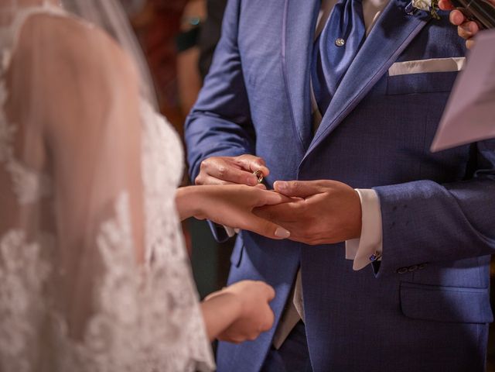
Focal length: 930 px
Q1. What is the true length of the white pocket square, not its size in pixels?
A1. approximately 0.10 m

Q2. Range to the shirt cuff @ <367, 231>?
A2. approximately 1.19 m

